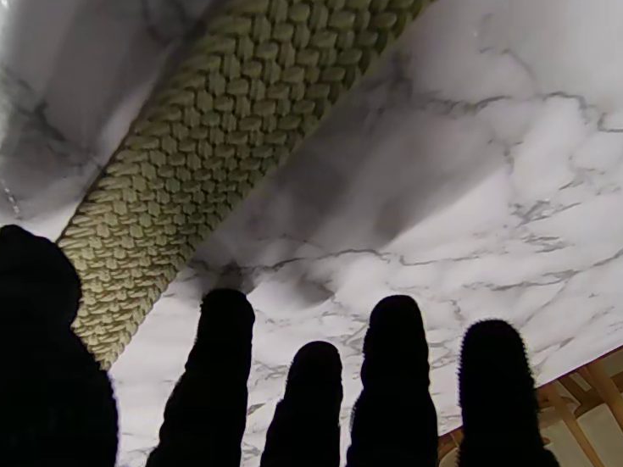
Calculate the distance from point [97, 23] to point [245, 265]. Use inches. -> Close to 3.4 inches.
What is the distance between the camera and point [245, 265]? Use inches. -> Point [245, 265] sits about 6.1 inches away.
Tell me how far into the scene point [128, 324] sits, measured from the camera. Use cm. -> Roughly 12.7 centimetres.
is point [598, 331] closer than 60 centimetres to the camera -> yes
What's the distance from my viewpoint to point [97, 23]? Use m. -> I'd say 0.086 metres.
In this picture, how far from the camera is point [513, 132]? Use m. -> Point [513, 132] sits about 0.149 metres away.
